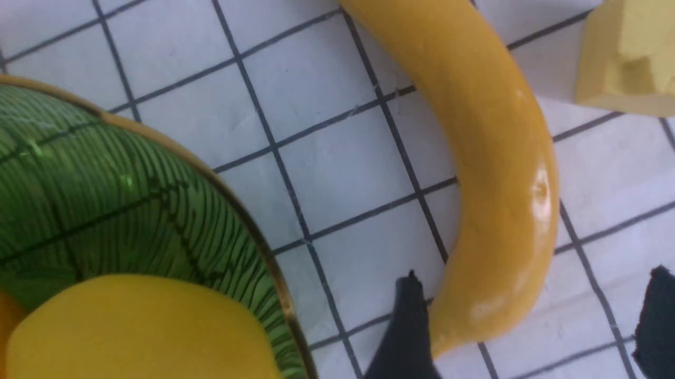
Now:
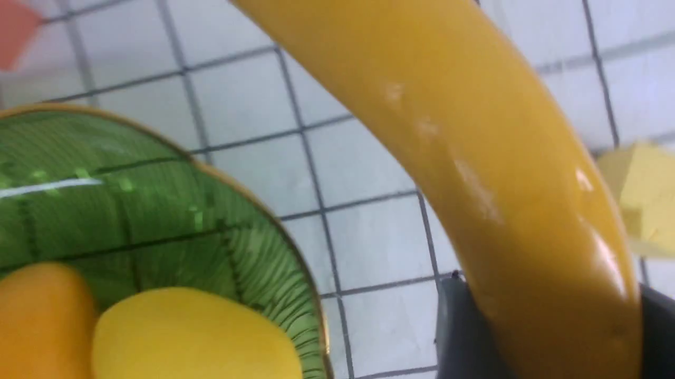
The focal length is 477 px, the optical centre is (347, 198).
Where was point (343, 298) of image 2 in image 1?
[313, 243]
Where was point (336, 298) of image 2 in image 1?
[305, 244]
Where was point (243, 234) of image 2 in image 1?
[181, 194]
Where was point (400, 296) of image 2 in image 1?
[373, 228]
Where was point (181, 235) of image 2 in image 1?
[112, 213]
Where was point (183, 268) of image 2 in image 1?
[126, 249]
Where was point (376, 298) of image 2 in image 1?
[346, 235]
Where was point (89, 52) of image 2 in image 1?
out of view
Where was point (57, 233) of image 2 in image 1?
out of view
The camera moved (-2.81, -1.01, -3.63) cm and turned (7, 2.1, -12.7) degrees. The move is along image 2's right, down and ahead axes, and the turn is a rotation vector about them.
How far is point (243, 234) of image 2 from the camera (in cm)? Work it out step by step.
Match in image 1: (181, 194)
Lens distortion: small
Corrected for the turn = (181, 194) rotated by (-7, -2.1, 12.7) degrees = (160, 213)
Shift in x = 160 − 243 = -83 px
Pixels from centre = 160 − 347 = -187 px
Depth = (focal length × move right − pixels from centre × move ahead) ÷ shift = (477 × (-2.81) − (-187) × (-3.63)) ÷ (-83) = (-1340.37 − 678.81) ÷ (-83) = -2019.18 ÷ (-83) = 24.3 cm
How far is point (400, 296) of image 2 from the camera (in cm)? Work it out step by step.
Match in image 1: (373, 228)
Lens distortion: small
Corrected for the turn = (373, 228) rotated by (-7, -2.1, 12.7) degrees = (342, 290)
Shift in x = 342 − 400 = -58 px
Pixels from centre = 342 − 347 = -5 px
Depth = (focal length × move right − pixels from centre × move ahead) ÷ shift = (477 × (-2.81) − (-5) × (-3.63)) ÷ (-58) = (-1340.37 − 18.15) ÷ (-58) = -1358.52 ÷ (-58) = 23.4 cm
